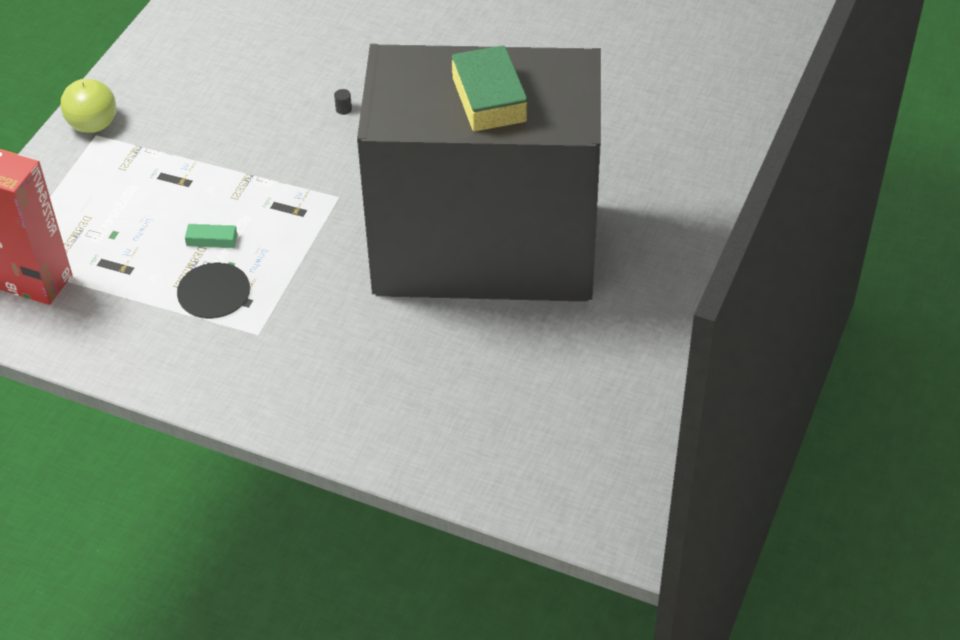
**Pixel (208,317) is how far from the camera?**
Somewhere near 2.22 meters.

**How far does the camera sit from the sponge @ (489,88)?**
2.03 meters from the camera.

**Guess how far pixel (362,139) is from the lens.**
2.03 meters or so.

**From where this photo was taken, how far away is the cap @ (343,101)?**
Maybe 2.45 meters.

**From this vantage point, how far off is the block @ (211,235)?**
It's about 2.29 meters away.

